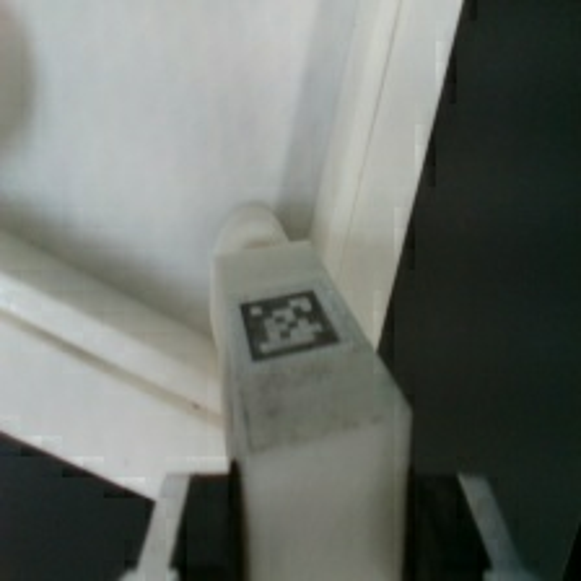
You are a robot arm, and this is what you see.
The surface at (229,271) is at a depth of 10.3 cm.
From where the picture was taken, the surface at (19,411) is about 12.9 cm away.
The surface at (273,208) lies at roughly 16.1 cm from the camera.
Measured point to point, the surface at (548,216) and the surface at (221,128) are 14.9 cm apart.
The depth at the surface at (548,216) is 18.9 cm.
